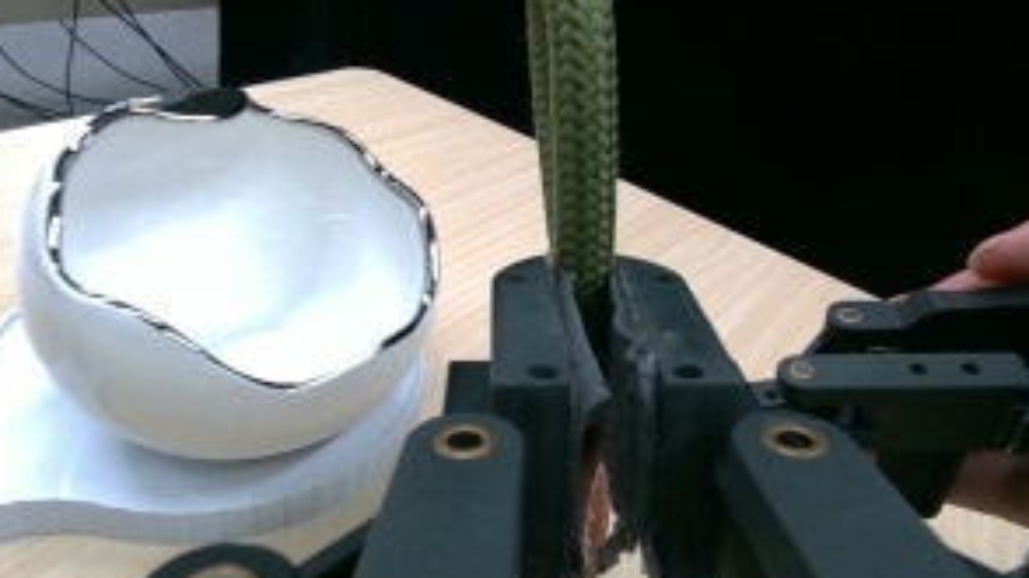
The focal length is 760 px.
Find the true width of the white bowl. Answer in centimetres. Digits only.
12.5

Quick one: depth of the white bowl? Answer in centimetres. Digits only.
29.9

Distance of the green braided keychain strap from the lens? Answer in centimetres. Digits only.
9.2

